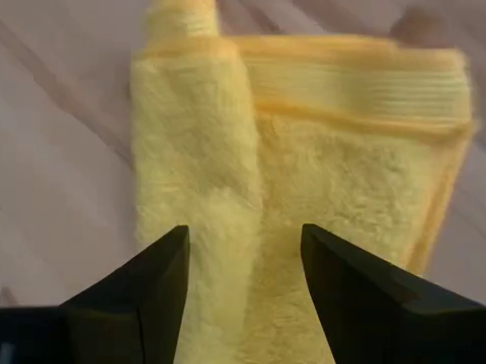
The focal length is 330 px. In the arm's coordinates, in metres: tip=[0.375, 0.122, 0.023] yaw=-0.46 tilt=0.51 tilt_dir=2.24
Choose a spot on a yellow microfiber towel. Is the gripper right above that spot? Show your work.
Yellow microfiber towel: pixel (303, 129)
Spot straight below the gripper: (268, 225)
Gap right in the image ≈ 0.012 m
Gap up in the image ≈ 0.036 m
Image right, in the arm's axes = (cos(yaw), sin(yaw)) = (cos(-0.46), sin(-0.46)) = (0.896, -0.444)
Image up, in the arm's axes = (-sin(yaw), cos(yaw)) = (0.444, 0.896)
Move = gap right × image right + gap up × image up = 0.012 × (0.896, -0.444) + 0.036 × (0.444, 0.896) = (0.027, 0.027) m
New position = tip + move = (0.375, 0.122) + (0.027, 0.027) = (0.402, 0.149) m
Length of the move = √(0.027² + 0.027²) = 0.038 m
Lined up (within 0.02 m)? 0.038 ≥ 0.02, so no
